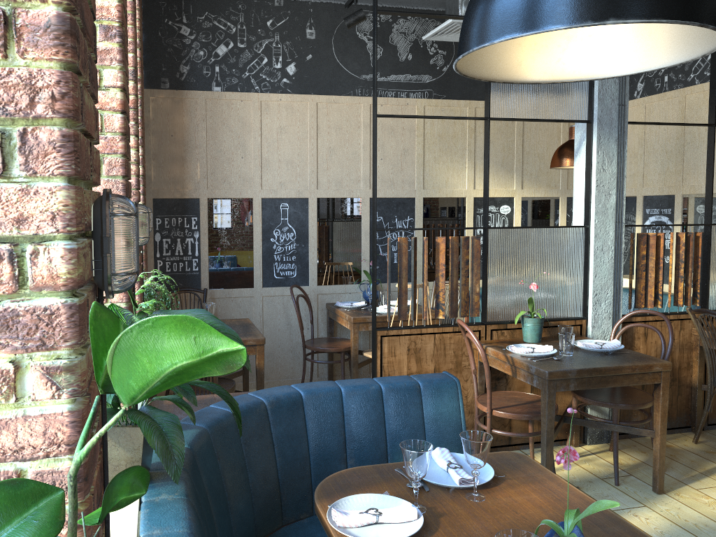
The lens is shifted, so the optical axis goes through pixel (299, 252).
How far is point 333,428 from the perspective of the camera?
2.45 m

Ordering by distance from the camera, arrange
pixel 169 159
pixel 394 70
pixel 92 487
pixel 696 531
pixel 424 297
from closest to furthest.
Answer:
pixel 92 487, pixel 696 531, pixel 424 297, pixel 169 159, pixel 394 70

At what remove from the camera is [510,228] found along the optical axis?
3.85m

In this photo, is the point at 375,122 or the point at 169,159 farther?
the point at 169,159

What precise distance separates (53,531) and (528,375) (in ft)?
10.6

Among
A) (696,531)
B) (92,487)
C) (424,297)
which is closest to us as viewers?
(92,487)

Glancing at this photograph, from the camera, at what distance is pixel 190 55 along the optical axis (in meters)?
5.04

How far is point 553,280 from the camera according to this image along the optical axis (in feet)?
12.9

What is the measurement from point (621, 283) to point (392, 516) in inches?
116

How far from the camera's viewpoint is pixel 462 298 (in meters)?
3.79

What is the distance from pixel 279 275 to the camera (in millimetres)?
5314

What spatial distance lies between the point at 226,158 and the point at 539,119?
97.8 inches

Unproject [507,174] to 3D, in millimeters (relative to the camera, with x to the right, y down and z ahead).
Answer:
(1940, -728, 5739)

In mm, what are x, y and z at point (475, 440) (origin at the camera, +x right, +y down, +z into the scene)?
(548, 583, 1909)

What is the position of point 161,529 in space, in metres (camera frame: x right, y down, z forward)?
(-0.31, 0.63, 1.40)

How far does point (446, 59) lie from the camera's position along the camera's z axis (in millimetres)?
5546

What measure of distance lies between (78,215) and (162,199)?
443 cm

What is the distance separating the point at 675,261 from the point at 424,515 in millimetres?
3301

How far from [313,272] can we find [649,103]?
3.32 meters

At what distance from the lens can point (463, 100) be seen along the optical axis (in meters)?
5.58

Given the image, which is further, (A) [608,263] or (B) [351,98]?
(B) [351,98]

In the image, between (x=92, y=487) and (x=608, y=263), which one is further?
(x=608, y=263)

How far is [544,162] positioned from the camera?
582 centimetres
